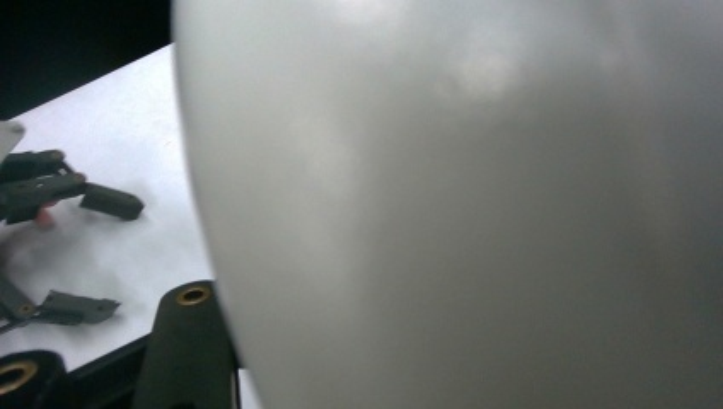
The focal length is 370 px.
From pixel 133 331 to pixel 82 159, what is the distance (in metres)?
0.19

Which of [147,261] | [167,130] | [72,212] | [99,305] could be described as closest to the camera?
[99,305]

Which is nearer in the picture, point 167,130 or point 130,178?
point 130,178

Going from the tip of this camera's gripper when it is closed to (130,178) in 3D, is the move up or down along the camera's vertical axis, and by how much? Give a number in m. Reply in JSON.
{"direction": "up", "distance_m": 0.030}

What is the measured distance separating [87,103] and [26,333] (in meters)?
0.25

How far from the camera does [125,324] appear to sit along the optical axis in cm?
25.4

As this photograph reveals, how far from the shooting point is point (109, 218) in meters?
0.30

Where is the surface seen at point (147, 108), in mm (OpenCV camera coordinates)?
(-222, -100, 383)

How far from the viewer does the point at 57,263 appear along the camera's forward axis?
283 millimetres

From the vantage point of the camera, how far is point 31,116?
38.0 cm

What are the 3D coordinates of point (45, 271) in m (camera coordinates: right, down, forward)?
(-0.240, 0.052, 0.279)

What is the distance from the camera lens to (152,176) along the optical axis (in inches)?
12.99

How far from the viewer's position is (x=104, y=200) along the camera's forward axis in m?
0.28

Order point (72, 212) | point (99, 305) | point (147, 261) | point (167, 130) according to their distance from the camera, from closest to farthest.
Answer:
point (99, 305), point (147, 261), point (72, 212), point (167, 130)

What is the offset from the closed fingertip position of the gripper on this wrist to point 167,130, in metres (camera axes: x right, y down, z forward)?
(-0.199, -0.079, 0.251)

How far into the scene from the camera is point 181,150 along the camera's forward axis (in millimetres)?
347

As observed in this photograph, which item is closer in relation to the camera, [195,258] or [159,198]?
[195,258]

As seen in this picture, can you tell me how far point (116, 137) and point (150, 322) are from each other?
204 mm

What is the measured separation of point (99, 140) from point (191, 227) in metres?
0.16

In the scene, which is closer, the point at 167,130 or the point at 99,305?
the point at 99,305

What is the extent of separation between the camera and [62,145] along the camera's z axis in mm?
356

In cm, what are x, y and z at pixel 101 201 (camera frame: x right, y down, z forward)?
(-19.9, -0.2, 28.2)

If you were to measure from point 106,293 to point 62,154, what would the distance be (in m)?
0.11

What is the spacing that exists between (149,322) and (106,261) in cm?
6.8

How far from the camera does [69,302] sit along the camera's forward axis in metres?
0.23

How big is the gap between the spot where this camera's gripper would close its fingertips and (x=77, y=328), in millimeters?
260
